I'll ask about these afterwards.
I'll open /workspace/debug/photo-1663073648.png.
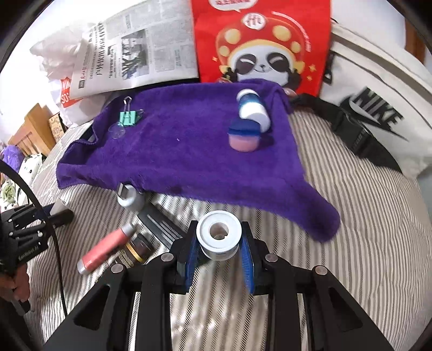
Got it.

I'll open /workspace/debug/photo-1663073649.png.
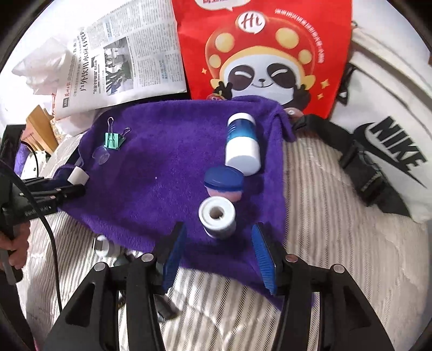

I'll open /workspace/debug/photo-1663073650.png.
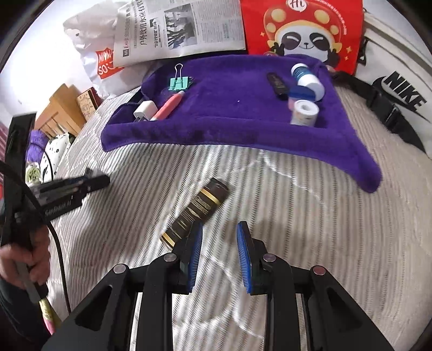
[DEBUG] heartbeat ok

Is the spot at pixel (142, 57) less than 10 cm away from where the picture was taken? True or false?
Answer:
False
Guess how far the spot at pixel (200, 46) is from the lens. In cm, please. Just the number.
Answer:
24.7
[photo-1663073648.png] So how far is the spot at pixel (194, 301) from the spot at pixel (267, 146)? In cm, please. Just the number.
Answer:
18.5
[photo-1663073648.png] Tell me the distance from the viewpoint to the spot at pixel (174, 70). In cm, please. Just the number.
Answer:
25.2
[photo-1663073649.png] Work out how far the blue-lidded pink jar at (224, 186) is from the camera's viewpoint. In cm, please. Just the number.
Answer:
14.3
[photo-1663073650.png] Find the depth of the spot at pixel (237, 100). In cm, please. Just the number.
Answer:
22.2
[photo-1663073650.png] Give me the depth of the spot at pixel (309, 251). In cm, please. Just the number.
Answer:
12.0
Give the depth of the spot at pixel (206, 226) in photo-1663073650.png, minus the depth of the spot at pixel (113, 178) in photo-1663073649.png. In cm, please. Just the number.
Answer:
-5.4
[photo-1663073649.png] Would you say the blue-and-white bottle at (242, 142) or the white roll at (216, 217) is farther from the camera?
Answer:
blue-and-white bottle
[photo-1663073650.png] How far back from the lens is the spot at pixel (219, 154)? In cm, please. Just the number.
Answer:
18.5
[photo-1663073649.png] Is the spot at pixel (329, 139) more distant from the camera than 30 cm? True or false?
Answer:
False
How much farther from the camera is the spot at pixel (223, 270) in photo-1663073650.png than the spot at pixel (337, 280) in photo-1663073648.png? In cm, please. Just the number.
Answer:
7.5
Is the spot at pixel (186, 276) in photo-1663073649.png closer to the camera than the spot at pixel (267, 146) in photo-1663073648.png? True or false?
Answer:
True
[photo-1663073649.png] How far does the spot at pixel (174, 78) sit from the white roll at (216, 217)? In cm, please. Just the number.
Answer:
22.2
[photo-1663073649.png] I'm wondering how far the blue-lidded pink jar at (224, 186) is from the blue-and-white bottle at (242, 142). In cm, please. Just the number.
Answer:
5.3
